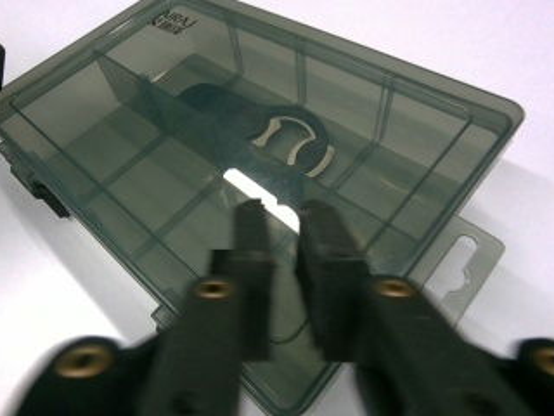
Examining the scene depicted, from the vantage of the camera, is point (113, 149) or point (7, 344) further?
point (113, 149)

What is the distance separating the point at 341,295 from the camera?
7.7 cm

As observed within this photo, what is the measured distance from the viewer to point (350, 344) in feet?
0.258

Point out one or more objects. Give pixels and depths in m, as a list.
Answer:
- box lid (229, 111): 0.205 m

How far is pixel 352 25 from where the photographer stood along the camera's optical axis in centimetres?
25.2

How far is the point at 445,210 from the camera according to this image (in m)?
0.123

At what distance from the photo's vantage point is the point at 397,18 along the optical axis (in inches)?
9.94

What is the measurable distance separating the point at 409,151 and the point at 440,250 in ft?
0.240

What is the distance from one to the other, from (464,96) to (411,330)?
11.7 cm

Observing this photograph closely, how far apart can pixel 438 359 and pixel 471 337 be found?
0.333ft

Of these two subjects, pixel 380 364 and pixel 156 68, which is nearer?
pixel 380 364

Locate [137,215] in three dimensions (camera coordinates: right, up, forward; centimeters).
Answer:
(-6.9, -0.4, 18.2)

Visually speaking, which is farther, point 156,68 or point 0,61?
point 156,68

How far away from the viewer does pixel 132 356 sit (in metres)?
0.059

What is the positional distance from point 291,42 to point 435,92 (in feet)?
0.246

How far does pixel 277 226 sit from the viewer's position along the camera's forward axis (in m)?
0.169

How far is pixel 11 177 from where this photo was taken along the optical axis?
20.3 cm

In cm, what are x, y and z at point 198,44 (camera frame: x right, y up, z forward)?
(-5.2, 10.8, 24.3)
